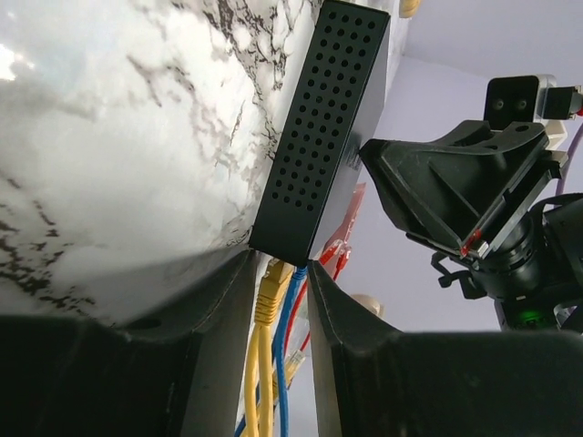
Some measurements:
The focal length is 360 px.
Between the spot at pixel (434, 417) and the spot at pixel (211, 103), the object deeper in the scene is the spot at pixel (211, 103).
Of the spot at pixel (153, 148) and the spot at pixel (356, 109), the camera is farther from the spot at pixel (356, 109).
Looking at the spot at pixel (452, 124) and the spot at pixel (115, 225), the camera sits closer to the spot at pixel (115, 225).
